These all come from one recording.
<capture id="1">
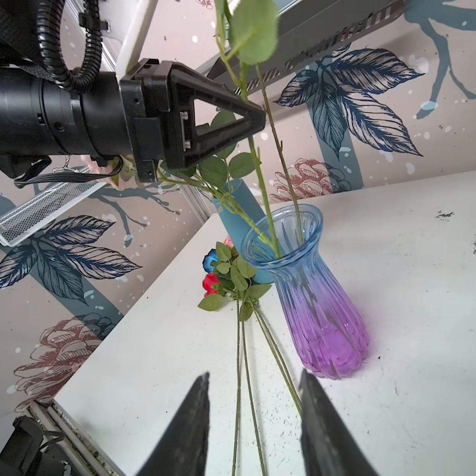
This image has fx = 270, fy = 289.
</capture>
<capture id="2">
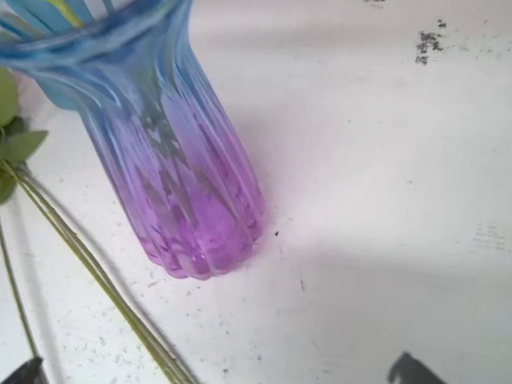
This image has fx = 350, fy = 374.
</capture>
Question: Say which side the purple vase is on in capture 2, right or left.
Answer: left

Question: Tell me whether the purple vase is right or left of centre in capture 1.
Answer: right

